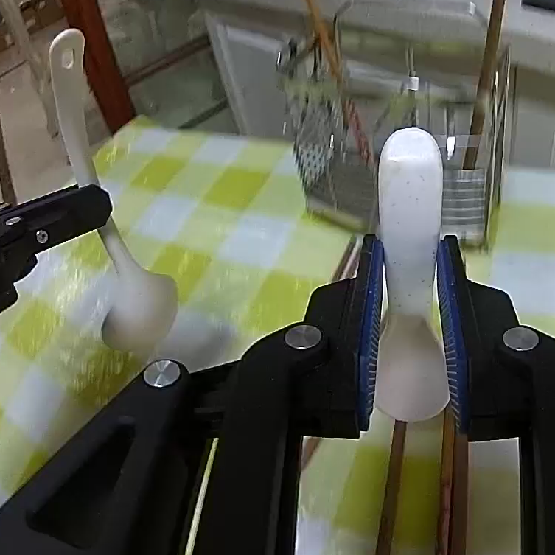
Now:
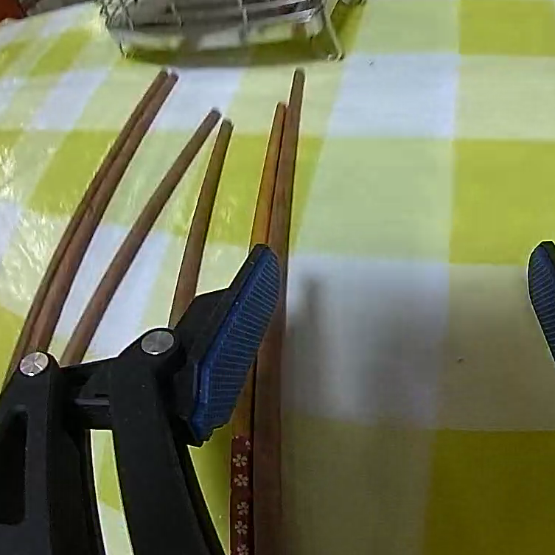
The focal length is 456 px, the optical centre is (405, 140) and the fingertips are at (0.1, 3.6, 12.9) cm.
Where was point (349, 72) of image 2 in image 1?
[495, 264]
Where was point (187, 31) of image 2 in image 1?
[365, 211]
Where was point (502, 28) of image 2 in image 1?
out of view
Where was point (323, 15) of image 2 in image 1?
[485, 229]
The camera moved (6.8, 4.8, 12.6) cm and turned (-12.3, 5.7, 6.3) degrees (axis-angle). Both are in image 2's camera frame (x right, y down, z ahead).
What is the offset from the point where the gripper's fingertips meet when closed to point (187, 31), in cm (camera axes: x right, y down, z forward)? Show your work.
Same point in image 1: (365, 211)
Lens distortion: too large to triangulate
Estimated depth: about 21.6 cm
Right of the camera: about -11.5 cm
Down from the camera: about -5.7 cm
Offset = (right, down, depth) - fingertips = (-11.5, -5.7, 21.6) - (0.1, 3.6, 12.9) = (-11.6, -9.3, 8.7) cm
If I closed now, would that point be between the fingertips? no
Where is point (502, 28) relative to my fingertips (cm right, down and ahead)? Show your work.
Same point in image 1: out of view, so can't triangulate
Estimated depth: about 23.8 cm
Right of the camera: about 5.3 cm
Down from the camera: about -6.1 cm
Offset = (right, down, depth) - fingertips = (5.3, -6.1, 23.8) - (0.1, 3.6, 12.9) = (5.2, -9.7, 10.9) cm
If I closed now, would that point be between the fingertips? no
